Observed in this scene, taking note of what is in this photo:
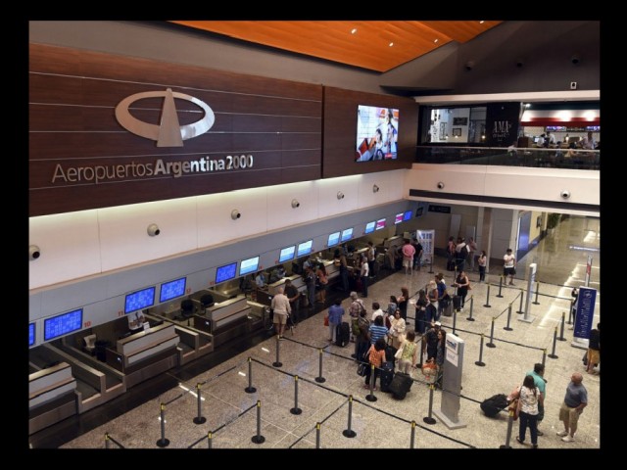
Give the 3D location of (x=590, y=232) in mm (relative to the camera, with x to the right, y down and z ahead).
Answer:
(16397, -145, 27797)

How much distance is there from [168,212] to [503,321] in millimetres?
9480

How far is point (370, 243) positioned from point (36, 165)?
14.2 meters

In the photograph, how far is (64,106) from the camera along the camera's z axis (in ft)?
24.2

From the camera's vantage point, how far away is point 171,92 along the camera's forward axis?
894 centimetres

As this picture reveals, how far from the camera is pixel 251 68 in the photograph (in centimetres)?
1160

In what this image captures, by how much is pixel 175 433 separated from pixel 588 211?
13.9 metres

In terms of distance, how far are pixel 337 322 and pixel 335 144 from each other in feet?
17.3

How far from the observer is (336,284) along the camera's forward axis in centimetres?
1648

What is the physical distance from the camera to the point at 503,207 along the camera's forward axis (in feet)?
55.2

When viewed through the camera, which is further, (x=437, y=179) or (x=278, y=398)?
(x=437, y=179)

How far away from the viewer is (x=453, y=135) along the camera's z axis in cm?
2003

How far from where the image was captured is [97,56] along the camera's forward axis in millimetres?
7730

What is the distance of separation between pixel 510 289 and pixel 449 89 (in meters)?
7.68

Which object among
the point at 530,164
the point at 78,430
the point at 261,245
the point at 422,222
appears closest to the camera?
the point at 78,430

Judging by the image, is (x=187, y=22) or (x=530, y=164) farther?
(x=530, y=164)

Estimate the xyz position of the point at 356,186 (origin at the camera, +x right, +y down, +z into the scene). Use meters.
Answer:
(1.43, -1.63, 15.78)

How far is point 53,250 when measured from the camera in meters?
8.01

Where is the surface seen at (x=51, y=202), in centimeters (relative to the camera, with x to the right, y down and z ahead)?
(-416, -52, 744)

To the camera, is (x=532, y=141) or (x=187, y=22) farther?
(x=532, y=141)

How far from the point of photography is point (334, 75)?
14.4 metres

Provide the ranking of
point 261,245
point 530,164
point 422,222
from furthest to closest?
1. point 422,222
2. point 530,164
3. point 261,245

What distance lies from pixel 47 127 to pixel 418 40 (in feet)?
38.8
